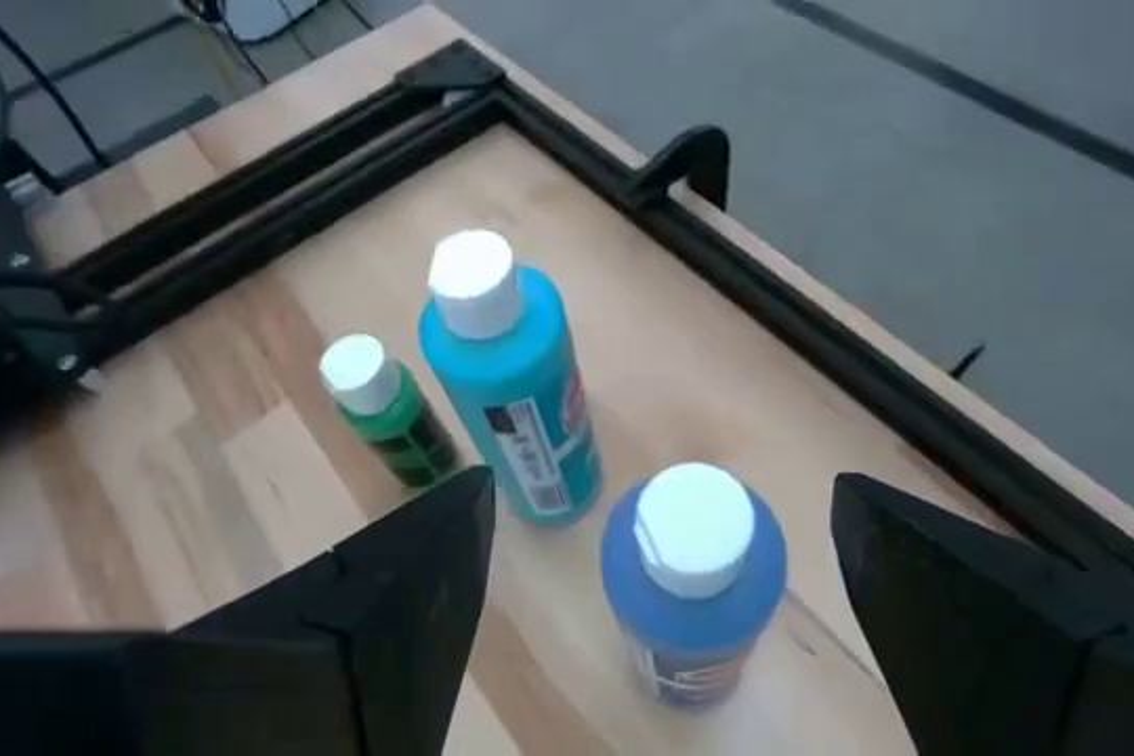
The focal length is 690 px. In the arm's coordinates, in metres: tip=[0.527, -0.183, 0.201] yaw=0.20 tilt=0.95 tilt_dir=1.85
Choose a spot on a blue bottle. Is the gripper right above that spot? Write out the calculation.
Blue bottle: at (691, 584)
Going straight down, the gripper lands at: (682, 617)
Offset right in the image ≈ 0.003 m
Offset up in the image ≈ 0.005 m
Image right, in the arm's axes = (cos(yaw), sin(yaw)) = (cos(0.20), sin(0.20)) = (0.980, 0.199)
Image up, in the arm's axes = (-sin(yaw), cos(yaw)) = (-0.199, 0.980)
Move = offset right × image right + offset up × image up = 0.003 × (0.980, 0.199) + 0.005 × (-0.199, 0.980) = (0.002, 0.005) m
Goal = tip + move = (0.527, -0.183) + (0.002, 0.005) = (0.529, -0.178) m
Distance to move = √(0.002² + 0.005²) = 0.005 m
Lined up (within 0.02 m)? 0.005 < 0.02, so yes
